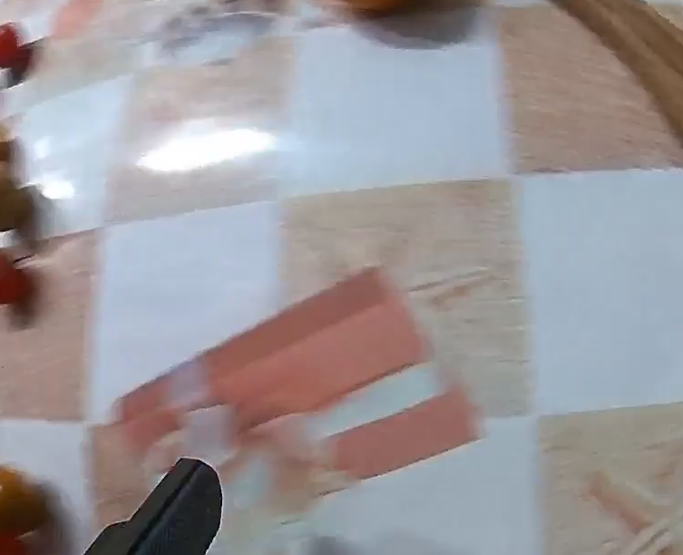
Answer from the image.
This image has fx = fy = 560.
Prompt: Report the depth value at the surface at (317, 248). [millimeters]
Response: Its depth is about 144 millimeters.

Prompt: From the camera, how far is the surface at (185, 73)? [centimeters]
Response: The surface at (185, 73) sits about 18 centimeters away.

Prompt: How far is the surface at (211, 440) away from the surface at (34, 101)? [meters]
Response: 0.16 meters or so.

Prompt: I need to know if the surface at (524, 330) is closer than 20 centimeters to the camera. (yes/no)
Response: yes

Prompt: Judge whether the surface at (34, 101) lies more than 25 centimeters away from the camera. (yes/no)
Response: no

